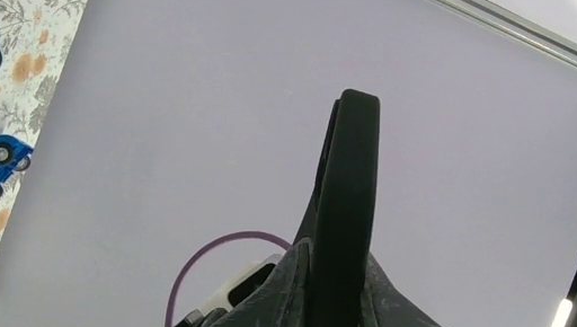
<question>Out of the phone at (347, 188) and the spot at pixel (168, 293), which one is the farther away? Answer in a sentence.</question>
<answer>Between the phone at (347, 188) and the spot at pixel (168, 293), the object deeper in the scene is the spot at pixel (168, 293).</answer>
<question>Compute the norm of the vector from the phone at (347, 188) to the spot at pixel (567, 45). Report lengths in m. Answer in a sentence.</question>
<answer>The distance from the phone at (347, 188) to the spot at pixel (567, 45) is 0.885m.</answer>
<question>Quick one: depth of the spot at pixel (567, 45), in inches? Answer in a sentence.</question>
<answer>Seen from the camera, the spot at pixel (567, 45) lies at a depth of 32.3in.</answer>
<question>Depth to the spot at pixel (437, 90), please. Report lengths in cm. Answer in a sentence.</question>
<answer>The camera is separated from the spot at pixel (437, 90) by 83.0cm.</answer>
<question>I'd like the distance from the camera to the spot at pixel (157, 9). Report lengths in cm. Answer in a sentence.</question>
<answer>The distance between the lens and the spot at pixel (157, 9) is 80.6cm.</answer>
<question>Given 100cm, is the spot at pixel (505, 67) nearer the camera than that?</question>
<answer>Yep</answer>
